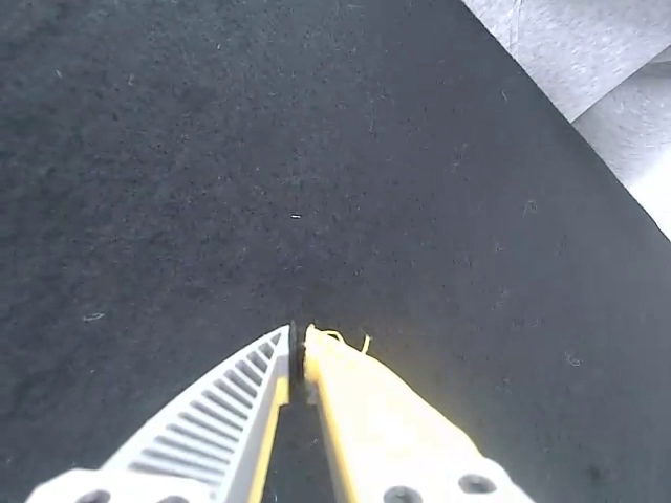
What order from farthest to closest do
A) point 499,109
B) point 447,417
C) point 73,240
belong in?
point 499,109 → point 447,417 → point 73,240

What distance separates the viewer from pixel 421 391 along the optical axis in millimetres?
223

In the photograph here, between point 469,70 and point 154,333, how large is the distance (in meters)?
0.258

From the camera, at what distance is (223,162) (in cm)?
19.5

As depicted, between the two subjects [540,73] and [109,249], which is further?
[540,73]

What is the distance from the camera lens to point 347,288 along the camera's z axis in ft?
0.701

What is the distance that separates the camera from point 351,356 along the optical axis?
0.124m

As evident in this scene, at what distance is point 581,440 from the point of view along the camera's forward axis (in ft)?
0.917

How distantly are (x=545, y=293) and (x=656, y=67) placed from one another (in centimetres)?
21.8

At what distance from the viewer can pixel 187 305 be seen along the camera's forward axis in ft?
0.564

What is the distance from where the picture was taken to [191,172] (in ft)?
0.610

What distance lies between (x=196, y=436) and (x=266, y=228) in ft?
0.392

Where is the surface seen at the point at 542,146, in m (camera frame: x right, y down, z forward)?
(0.154, -0.072, 0.340)

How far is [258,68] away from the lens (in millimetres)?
217

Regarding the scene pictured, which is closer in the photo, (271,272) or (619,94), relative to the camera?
(271,272)

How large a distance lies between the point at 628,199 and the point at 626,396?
0.166 metres

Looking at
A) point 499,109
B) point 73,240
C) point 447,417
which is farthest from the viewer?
point 499,109

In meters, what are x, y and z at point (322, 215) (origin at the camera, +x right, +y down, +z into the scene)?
(-0.001, -0.015, 0.216)

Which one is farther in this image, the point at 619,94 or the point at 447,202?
the point at 619,94

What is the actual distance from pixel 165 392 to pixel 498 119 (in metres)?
0.266

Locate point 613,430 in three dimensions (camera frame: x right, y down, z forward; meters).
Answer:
(0.182, 0.115, 0.300)

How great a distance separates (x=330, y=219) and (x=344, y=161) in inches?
1.29

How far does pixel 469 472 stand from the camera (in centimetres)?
7.7
